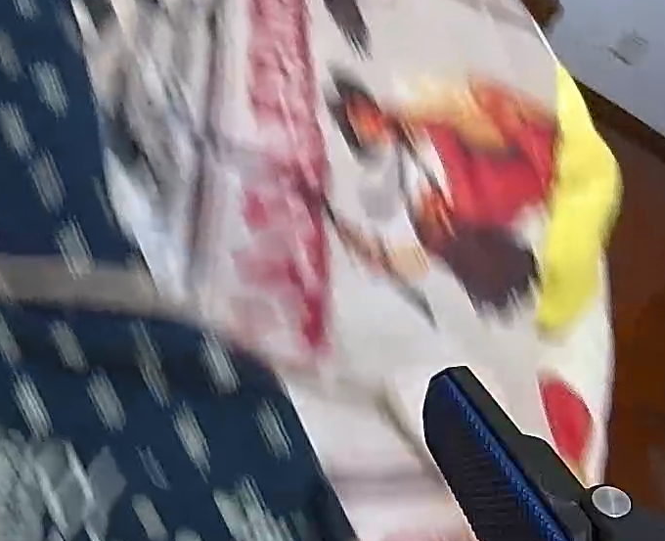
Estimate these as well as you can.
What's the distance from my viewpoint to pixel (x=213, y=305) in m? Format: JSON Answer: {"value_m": 0.232}
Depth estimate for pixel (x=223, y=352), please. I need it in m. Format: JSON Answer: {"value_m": 0.210}
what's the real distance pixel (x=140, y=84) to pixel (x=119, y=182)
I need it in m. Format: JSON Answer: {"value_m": 0.044}
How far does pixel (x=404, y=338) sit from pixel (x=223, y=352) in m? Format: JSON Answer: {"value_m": 0.076}
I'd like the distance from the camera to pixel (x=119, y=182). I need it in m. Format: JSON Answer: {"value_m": 0.230}
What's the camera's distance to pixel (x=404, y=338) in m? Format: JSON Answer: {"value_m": 0.244}
